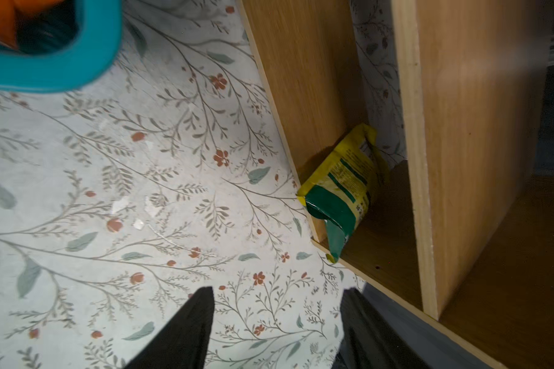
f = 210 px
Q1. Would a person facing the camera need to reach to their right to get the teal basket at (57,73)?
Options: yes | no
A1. yes

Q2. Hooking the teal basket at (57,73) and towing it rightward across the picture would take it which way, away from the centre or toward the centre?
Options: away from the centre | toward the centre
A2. toward the centre

